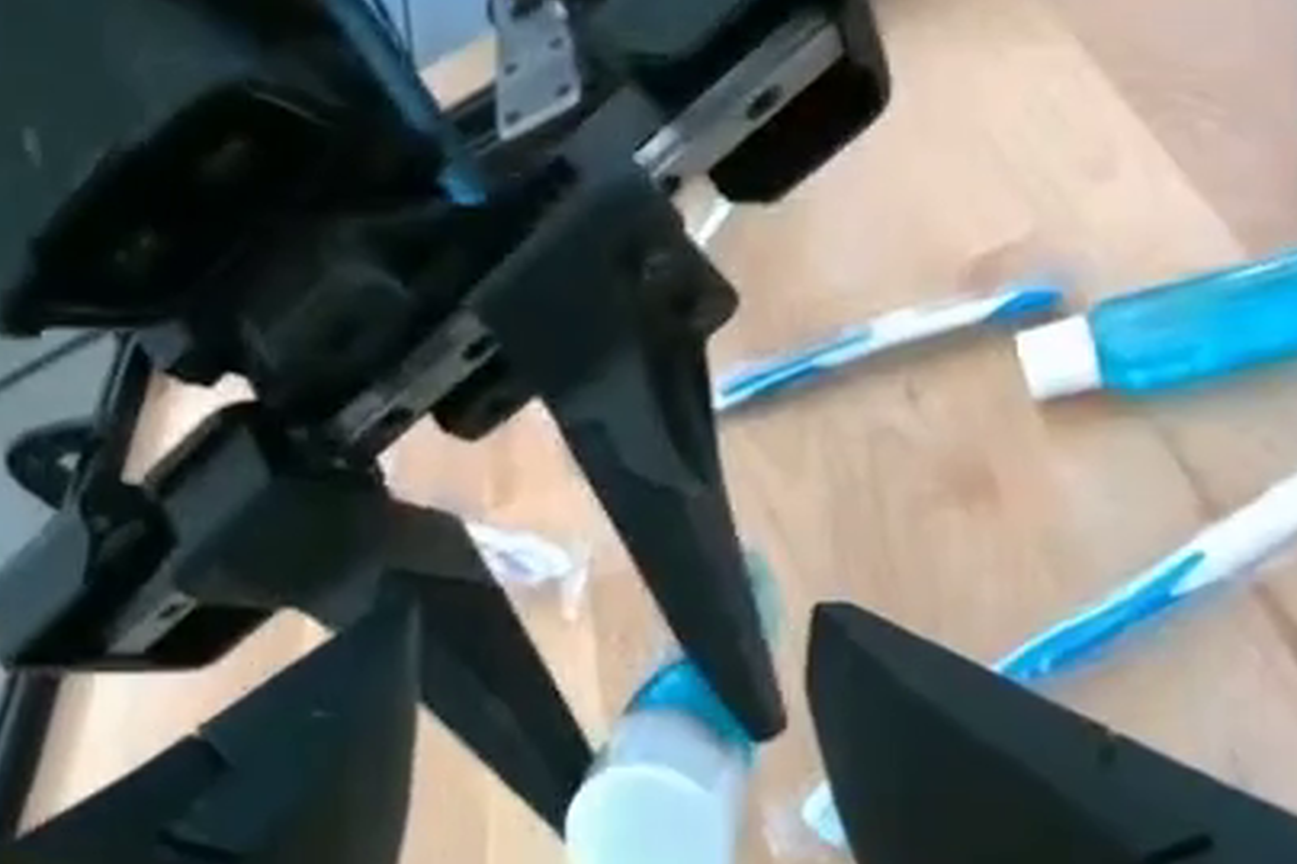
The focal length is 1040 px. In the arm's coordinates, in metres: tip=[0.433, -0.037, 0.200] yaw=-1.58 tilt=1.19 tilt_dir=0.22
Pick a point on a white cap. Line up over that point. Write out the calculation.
White cap: pixel (650, 830)
Where the gripper would land: (762, 808)
Gap right in the picture ≈ -0.014 m
Gap up in the picture ≈ -0.001 m
Picture right, in the arm's axes = (cos(yaw), sin(yaw)) = (cos(-1.58), sin(-1.58)) = (-0.009, -1.000)
Picture up, in the arm's axes = (-sin(yaw), cos(yaw)) = (1.000, -0.009)
Move = gap right × picture right + gap up × picture up = -0.014 × (-0.009, -1.000) + (-0.001) × (1.000, -0.009) = (-0.001, 0.014) m
Goal = tip + move = (0.433, -0.037) + (-0.001, 0.014) = (0.432, -0.023) m
Distance to move = √((-0.001)² + 0.014²) = 0.014 m
Lined up already (within 0.02 m)? 0.014 < 0.02, so yes
